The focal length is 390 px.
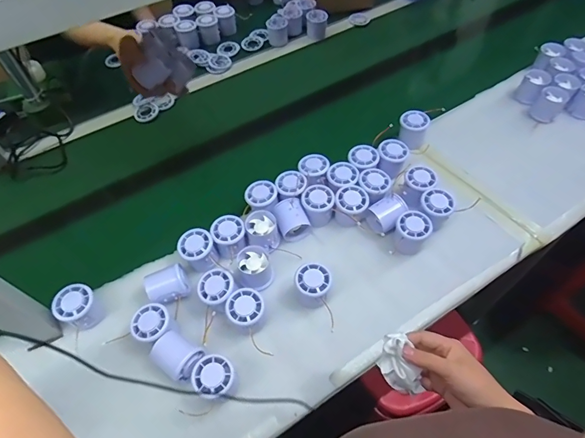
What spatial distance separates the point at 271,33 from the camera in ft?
3.36

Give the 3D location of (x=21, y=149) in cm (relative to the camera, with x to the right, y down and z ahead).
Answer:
(-60.2, -15.5, 86.1)

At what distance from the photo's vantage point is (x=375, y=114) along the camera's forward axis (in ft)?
4.59

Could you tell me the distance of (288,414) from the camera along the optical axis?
530mm

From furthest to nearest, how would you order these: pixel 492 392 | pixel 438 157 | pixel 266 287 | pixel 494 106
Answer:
pixel 494 106 → pixel 438 157 → pixel 266 287 → pixel 492 392

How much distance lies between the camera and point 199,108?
3.244ft

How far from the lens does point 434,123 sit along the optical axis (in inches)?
33.00

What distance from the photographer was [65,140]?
86.7 centimetres

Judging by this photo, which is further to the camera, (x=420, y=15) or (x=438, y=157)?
(x=420, y=15)

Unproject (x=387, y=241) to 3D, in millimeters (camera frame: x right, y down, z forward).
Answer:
(163, 38, 667)

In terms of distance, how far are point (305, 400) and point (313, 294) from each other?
0.14m

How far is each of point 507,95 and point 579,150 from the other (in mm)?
191

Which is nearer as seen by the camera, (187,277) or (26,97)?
(187,277)

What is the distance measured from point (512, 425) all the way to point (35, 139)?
3.259 ft

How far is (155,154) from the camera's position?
0.96m

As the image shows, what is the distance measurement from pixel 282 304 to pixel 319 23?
2.516 feet

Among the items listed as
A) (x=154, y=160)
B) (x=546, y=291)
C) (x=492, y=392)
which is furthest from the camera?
(x=546, y=291)

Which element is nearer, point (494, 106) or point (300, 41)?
point (494, 106)

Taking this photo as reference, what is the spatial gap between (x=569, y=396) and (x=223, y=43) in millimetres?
1539

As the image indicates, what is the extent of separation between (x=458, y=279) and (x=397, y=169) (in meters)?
0.22

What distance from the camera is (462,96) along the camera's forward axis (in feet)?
4.83

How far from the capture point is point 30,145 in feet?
2.77

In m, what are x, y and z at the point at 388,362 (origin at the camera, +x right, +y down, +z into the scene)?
(0.103, 0.154, 0.417)
